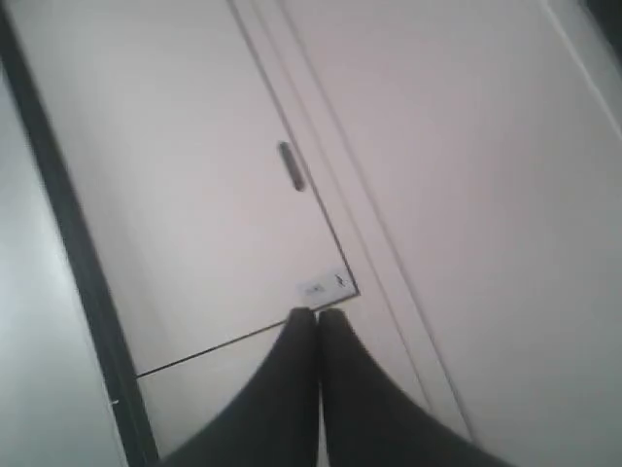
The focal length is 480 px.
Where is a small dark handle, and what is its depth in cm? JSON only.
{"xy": [289, 165], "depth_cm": 132.0}
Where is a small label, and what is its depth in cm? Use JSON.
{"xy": [321, 287], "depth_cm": 126.6}
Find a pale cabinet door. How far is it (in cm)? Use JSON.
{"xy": [194, 195], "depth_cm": 138.6}
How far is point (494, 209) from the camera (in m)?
1.176
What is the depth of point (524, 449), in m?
1.111
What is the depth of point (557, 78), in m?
1.183
